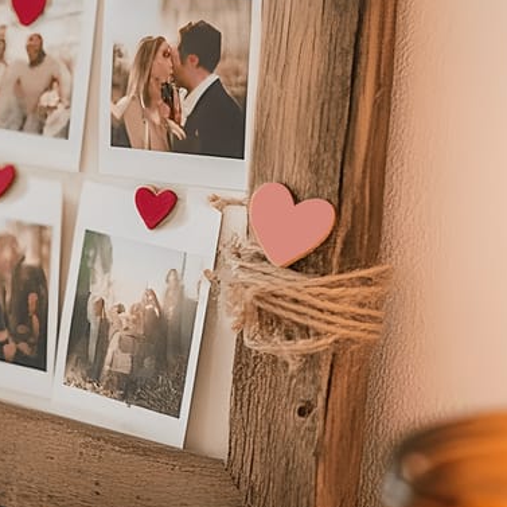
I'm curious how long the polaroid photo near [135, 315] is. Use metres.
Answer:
The physical length of the polaroid photo near [135, 315] comes to roughly 0.074 m.
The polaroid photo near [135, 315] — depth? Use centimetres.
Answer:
Looking through the camera, the polaroid photo near [135, 315] is about 83.6 cm away.
